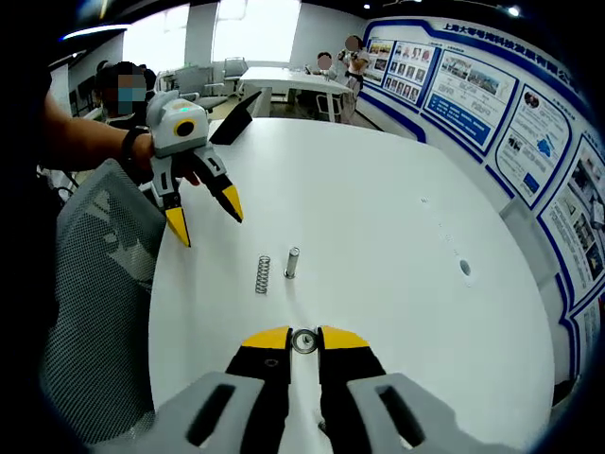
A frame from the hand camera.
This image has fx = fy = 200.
What's the camera depth reading for point (x=464, y=263) (millimeters)? Tell me briefly.
Answer: The estimated depth of point (x=464, y=263) from the camera is 351 mm.
Compute the depth difference, point (x=441, y=138) minus point (x=347, y=176). Measure in millimeters. Tell me briefly.
Answer: Depth-wise, point (x=441, y=138) exceeds point (x=347, y=176) by 1373 mm.
Taking 110 mm as the threshold, is point (x=399, y=310) beyond it from the camera? (Y/N)
Answer: Y
